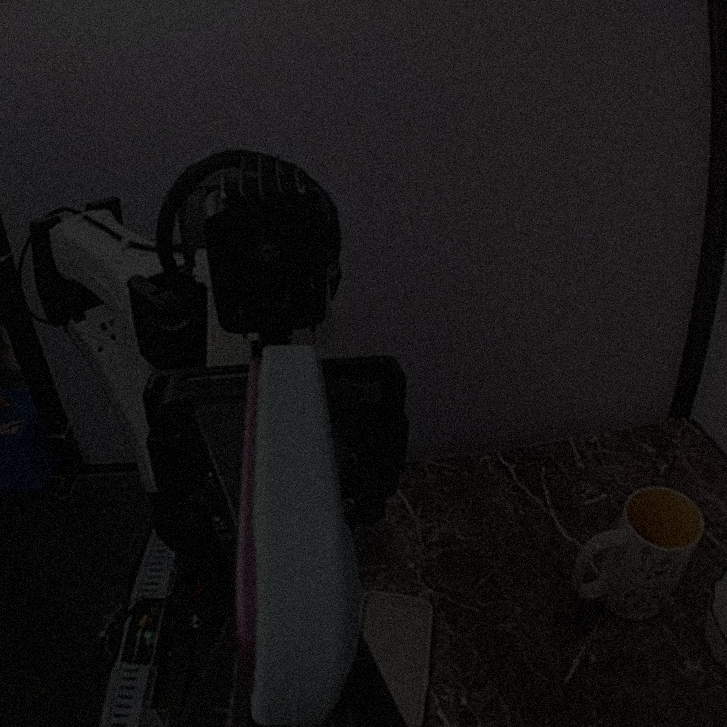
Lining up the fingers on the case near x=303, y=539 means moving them 0 cm right and 4 cm up.
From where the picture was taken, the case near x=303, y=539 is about 7 cm away.
